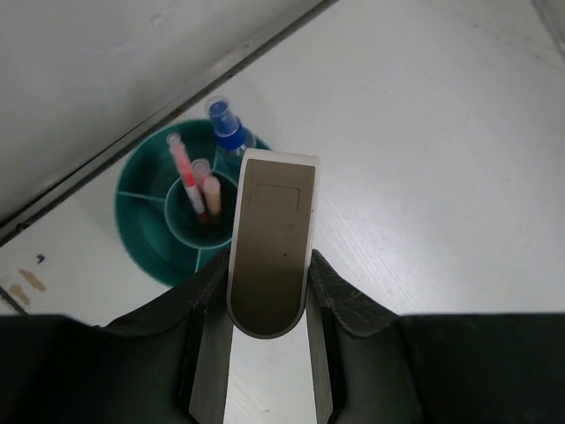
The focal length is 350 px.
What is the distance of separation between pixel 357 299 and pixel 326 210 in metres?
0.32

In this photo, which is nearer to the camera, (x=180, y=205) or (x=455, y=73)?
(x=180, y=205)

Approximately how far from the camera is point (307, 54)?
390 mm

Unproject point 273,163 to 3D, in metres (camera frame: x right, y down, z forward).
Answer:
(-0.004, -0.018, 0.116)

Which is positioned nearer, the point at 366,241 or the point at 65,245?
the point at 65,245

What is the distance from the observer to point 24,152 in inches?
11.61

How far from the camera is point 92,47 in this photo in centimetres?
24.0

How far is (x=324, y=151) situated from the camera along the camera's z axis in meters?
0.40

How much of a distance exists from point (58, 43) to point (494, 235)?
498 mm

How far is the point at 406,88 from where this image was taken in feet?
1.36

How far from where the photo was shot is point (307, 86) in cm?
39.3

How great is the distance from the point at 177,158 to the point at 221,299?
0.14 metres

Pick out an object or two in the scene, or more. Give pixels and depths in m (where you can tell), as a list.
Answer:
- thin pink pen (181, 169): 0.240 m
- round teal organizer (146, 230): 0.309 m
- clear blue-capped pen (228, 132)

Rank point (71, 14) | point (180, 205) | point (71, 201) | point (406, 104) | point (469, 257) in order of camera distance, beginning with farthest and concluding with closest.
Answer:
point (469, 257), point (406, 104), point (71, 201), point (180, 205), point (71, 14)

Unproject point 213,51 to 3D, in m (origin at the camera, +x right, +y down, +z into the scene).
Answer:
(-0.077, -0.177, 0.368)

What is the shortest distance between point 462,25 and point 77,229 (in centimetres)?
50.7

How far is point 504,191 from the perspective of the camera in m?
0.45

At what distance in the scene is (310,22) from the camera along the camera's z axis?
38.9cm
